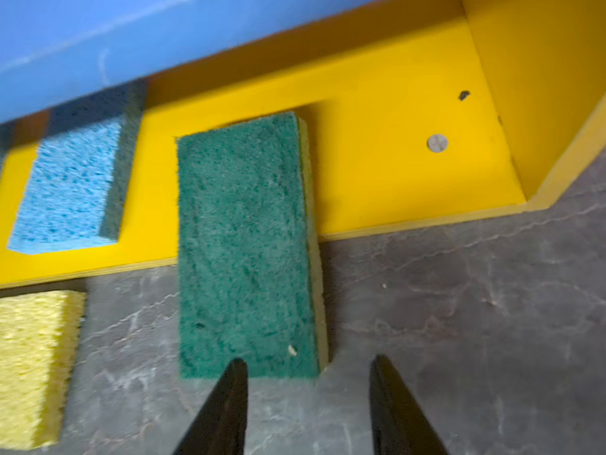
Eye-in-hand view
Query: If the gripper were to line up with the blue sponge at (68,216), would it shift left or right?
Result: left
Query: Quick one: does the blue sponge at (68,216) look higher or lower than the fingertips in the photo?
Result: Higher.
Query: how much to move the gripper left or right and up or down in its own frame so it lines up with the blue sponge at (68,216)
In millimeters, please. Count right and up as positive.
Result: -143, -28
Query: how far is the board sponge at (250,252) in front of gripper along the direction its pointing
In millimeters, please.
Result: 75
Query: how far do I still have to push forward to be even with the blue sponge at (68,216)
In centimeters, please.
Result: 12.2
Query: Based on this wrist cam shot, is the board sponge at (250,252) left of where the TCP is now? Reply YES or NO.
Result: YES.
